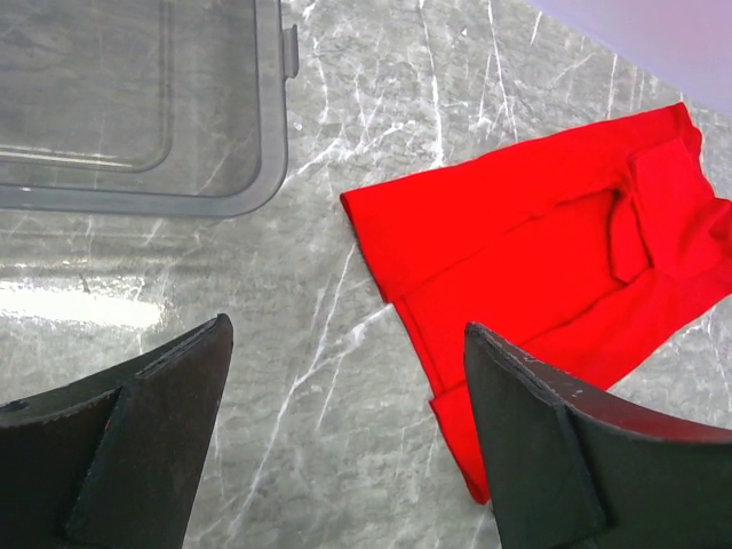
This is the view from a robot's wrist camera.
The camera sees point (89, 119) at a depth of 0.304 m.
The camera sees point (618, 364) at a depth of 0.491 m.
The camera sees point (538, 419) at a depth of 0.087 m.
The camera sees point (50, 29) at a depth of 0.304 m.
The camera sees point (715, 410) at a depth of 0.573 m.
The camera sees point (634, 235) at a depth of 0.551 m.
